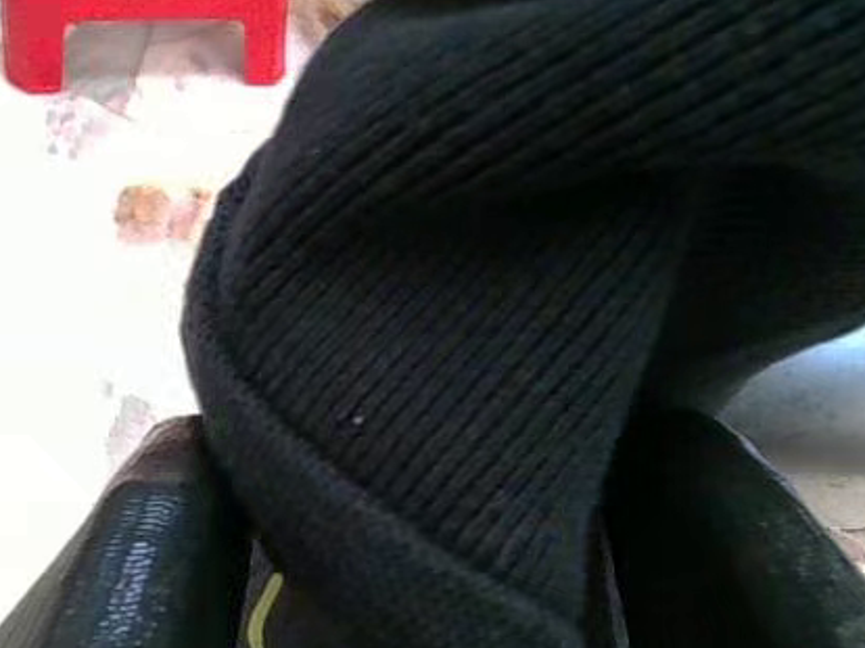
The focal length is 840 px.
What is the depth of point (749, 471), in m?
0.074
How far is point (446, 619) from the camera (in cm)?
6.9
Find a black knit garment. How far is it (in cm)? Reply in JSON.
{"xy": [634, 149], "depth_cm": 5.9}
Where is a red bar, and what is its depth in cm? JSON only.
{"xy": [95, 3], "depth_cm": 92.4}
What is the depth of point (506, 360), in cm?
6.6
